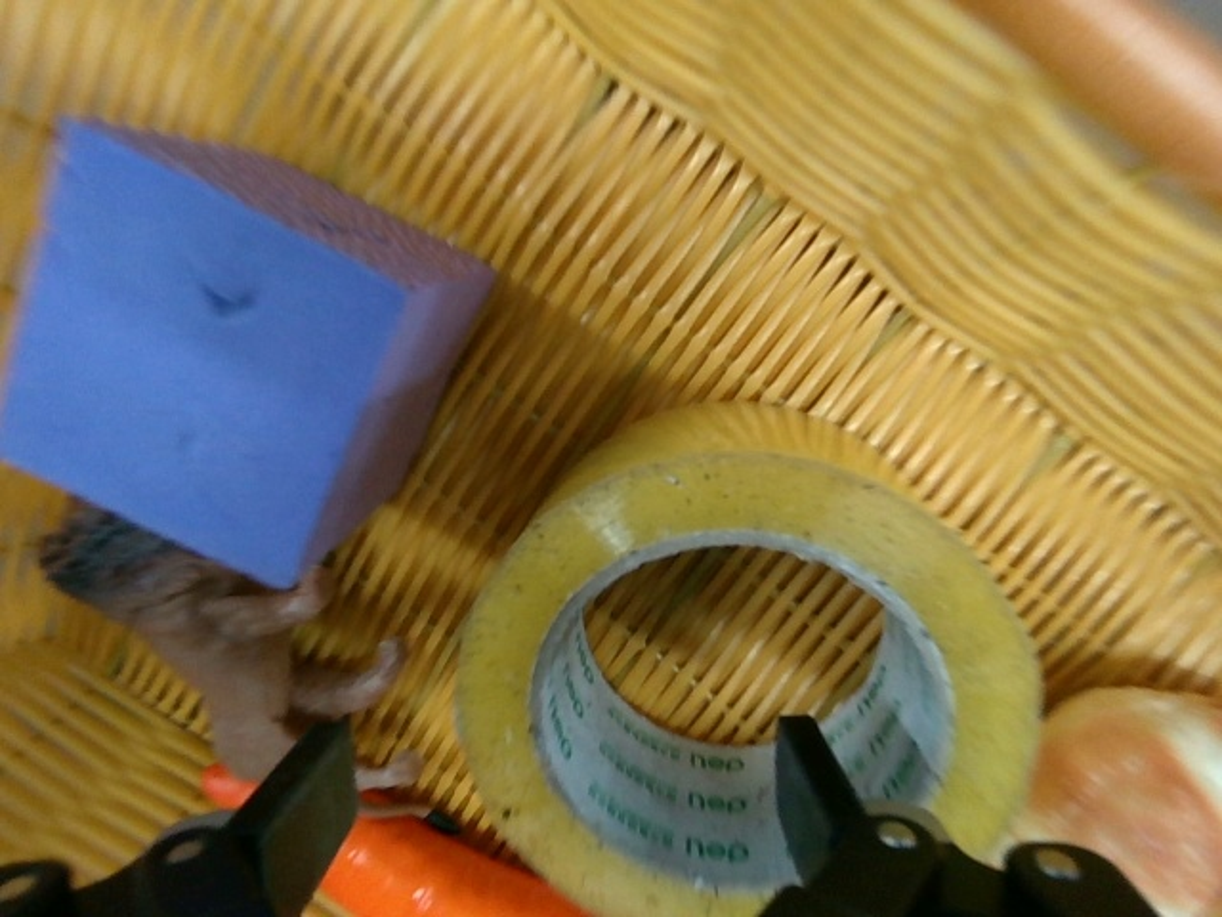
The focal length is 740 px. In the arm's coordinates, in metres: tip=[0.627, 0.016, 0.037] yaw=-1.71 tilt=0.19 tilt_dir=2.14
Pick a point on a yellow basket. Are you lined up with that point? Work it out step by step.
Yellow basket: pixel (833, 209)
Going straight down, the gripper lands at: (566, 730)
Offset right in the image: about 0.054 m
Offset up in the image: about 0.112 m
Image right, in the arm's axes = (cos(yaw), sin(yaw)) = (cos(-1.71), sin(-1.71)) = (-0.139, -0.990)
Image up, in the arm's axes = (-sin(yaw), cos(yaw)) = (0.990, -0.139)
Move = offset right * image right + offset up * image up = 0.054 * (-0.139, -0.990) + 0.112 * (0.990, -0.139) = (0.103, -0.069) m
New position = tip + move = (0.627, 0.016) + (0.103, -0.069) = (0.730, -0.053) m
Length of the move = sqrt(0.103^2 + (-0.069)^2) = 0.124 m
Lined up (within 0.02 m)? 0.124 >= 0.02, so no
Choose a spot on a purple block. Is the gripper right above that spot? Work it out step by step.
Purple block: pixel (235, 352)
Going straight down, the gripper lands at: (566, 730)
Offset right in the image: about -0.047 m
Offset up in the image: about 0.086 m
Image right, in the arm's axes = (cos(yaw), sin(yaw)) = (cos(-1.71), sin(-1.71)) = (-0.139, -0.990)
Image up, in the arm's axes = (-sin(yaw), cos(yaw)) = (0.990, -0.139)
Move = offset right * image right + offset up * image up = -0.047 * (-0.139, -0.990) + 0.086 * (0.990, -0.139) = (0.092, 0.035) m
New position = tip + move = (0.627, 0.016) + (0.092, 0.035) = (0.719, 0.051) m
Length of the move = sqrt(0.092^2 + 0.035^2) = 0.098 m
Lined up (within 0.02 m)? 0.098 >= 0.02, so no
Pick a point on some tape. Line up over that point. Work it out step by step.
Tape: pixel (642, 820)
Going straight down, the gripper lands at: (566, 730)
Offset right in the image: about 0.017 m
Offset up in the image: about -0.021 m
Image right, in the arm's axes = (cos(yaw), sin(yaw)) = (cos(-1.71), sin(-1.71)) = (-0.139, -0.990)
Image up, in the arm's axes = (-sin(yaw), cos(yaw)) = (0.990, -0.139)
Move = offset right * image right + offset up * image up = 0.017 * (-0.139, -0.990) + (-0.021) * (0.990, -0.139) = (-0.023, -0.014) m
New position = tip + move = (0.627, 0.016) + (-0.023, -0.014) = (0.604, 0.002) m
Length of the move = sqrt((-0.023)^2 + (-0.014)^2) = 0.027 m
Lined up before moving (within 0.02 m)? 0.027 >= 0.02, so no
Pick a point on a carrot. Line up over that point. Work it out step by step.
Carrot: pixel (396, 868)
Going straight down, the gripper lands at: (566, 730)
Offset right in the image: about -0.049 m
Offset up in the image: about -0.052 m
Image right, in the arm's axes = (cos(yaw), sin(yaw)) = (cos(-1.71), sin(-1.71)) = (-0.139, -0.990)
Image up, in the arm's axes = (-sin(yaw), cos(yaw)) = (0.990, -0.139)
Move = offset right * image right + offset up * image up = -0.049 * (-0.139, -0.990) + (-0.052) * (0.990, -0.139) = (-0.045, 0.056) m
New position = tip + move = (0.627, 0.016) + (-0.045, 0.056) = (0.582, 0.072) m
Length of the move = sqrt((-0.045)^2 + 0.056^2) = 0.072 m
Lined up before moving (within 0.02 m)? 0.072 >= 0.02, so no
